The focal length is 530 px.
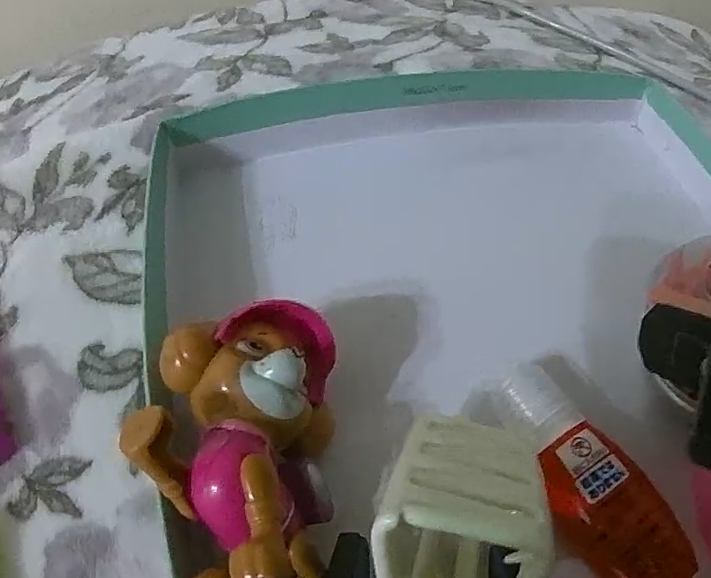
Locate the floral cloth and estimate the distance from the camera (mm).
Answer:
(40, 202), 218 mm

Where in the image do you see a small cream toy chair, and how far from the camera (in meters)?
(457,512), 0.086 meters

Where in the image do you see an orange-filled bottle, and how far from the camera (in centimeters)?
(608, 503), 10.8 centimeters

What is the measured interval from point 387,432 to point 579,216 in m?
0.118

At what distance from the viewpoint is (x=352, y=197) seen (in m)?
0.200

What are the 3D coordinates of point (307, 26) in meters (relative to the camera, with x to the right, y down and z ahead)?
(-0.034, -0.169, 0.307)

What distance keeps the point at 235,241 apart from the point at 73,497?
103 millimetres

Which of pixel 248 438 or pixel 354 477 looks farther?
pixel 354 477

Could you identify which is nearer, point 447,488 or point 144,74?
point 447,488

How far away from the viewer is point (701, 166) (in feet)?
0.657

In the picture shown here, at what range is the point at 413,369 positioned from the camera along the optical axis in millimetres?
155

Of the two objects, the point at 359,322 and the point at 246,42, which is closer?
the point at 359,322

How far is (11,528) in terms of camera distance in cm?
13.0

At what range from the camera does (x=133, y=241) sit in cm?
19.7

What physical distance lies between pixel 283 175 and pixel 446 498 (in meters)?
0.153

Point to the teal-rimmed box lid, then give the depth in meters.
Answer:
(152, 271), 0.150 meters

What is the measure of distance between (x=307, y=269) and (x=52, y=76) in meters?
0.275

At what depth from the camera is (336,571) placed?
0.294ft

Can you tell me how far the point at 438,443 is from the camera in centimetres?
11.0

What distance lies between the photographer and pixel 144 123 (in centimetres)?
24.0

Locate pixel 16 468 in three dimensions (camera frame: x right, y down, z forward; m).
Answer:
(-0.114, 0.050, 0.142)
